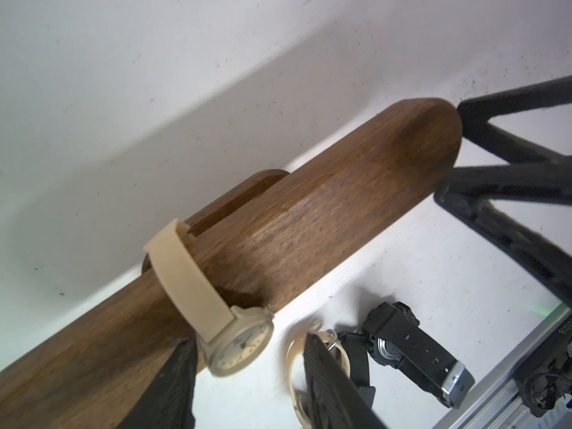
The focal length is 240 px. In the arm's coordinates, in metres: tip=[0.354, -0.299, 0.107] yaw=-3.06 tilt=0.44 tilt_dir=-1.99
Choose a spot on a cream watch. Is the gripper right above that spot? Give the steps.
Cream watch: pixel (233, 331)
Where the gripper would land: (252, 346)
Offset right in the image ≈ -0.008 m
Offset up in the image ≈ 0.010 m
Image right, in the arm's axes = (cos(yaw), sin(yaw)) = (cos(-3.06), sin(-3.06)) = (-0.997, -0.082)
Image up, in the arm's axes = (-sin(yaw), cos(yaw)) = (0.082, -0.997)
Move = offset right · image right + offset up · image up = -0.008 · (-0.997, -0.082) + 0.010 · (0.082, -0.997) = (0.009, -0.009) m
New position = tip + move = (0.354, -0.299) + (0.009, -0.009) = (0.363, -0.308) m
Length of the move = √(0.009² + (-0.009)²) = 0.013 m
Lined up (within 0.02 m)? 0.013 < 0.02, so yes
